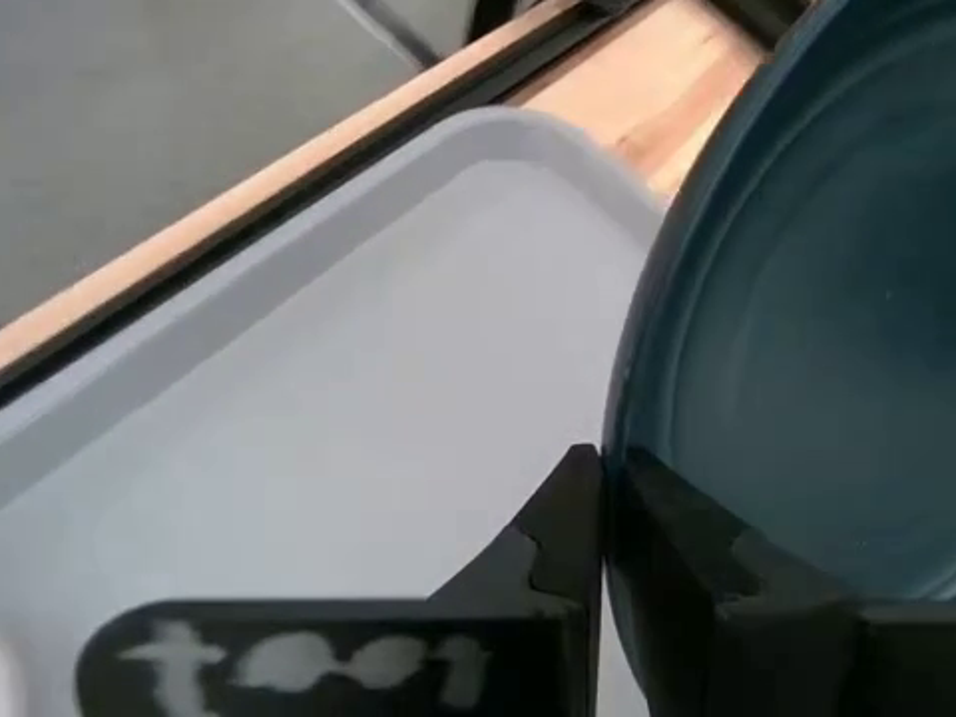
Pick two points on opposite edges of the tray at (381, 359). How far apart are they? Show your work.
Physical size ≈ 34.4 cm
Edge pixels: (3, 639), (659, 209)
Size in pixels = √((659 - 3)² + (639 - 209)²) = 784 px
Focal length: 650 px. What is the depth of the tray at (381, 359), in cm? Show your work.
Depth = focal length × physical size / size in pixels = 650 × 34.4 / 784 = 28.5 cm
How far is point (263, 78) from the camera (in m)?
1.320
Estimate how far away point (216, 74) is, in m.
1.290
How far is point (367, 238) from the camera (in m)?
0.322
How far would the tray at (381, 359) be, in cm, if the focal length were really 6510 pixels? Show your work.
Depth = focal length × physical size / size in pixels = 6510 × 34.4 / 784 = 285.6 cm
